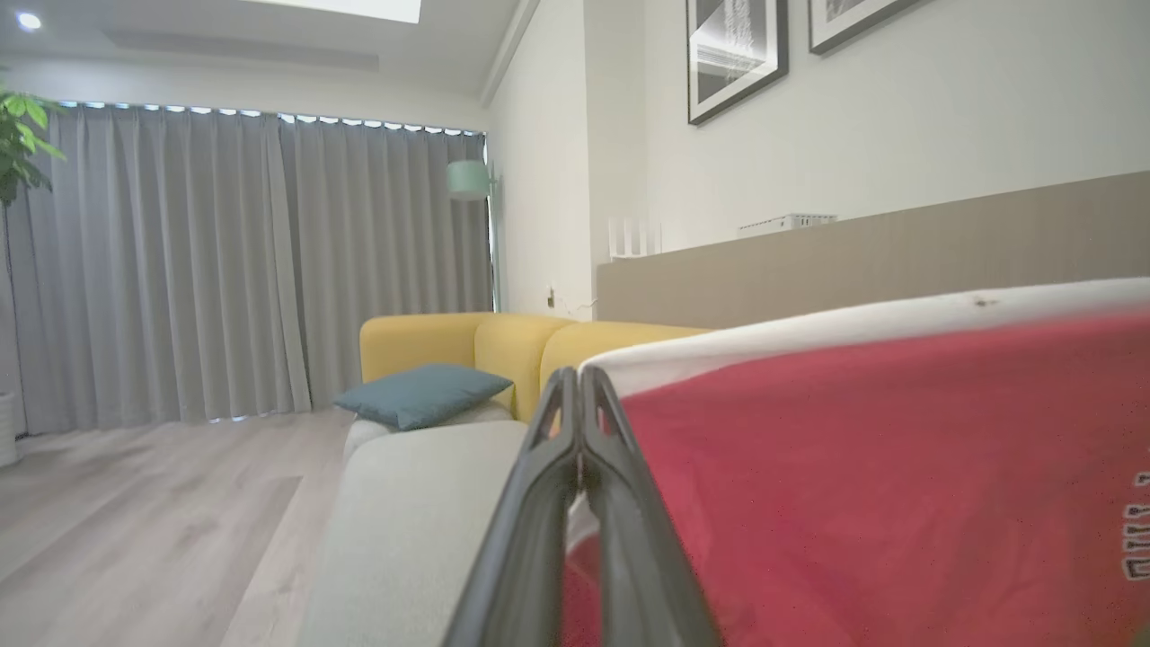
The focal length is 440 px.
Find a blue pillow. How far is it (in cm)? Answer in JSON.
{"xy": [413, 398], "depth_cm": 147.5}
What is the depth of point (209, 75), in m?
2.77
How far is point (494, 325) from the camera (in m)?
2.21
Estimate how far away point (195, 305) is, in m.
2.83
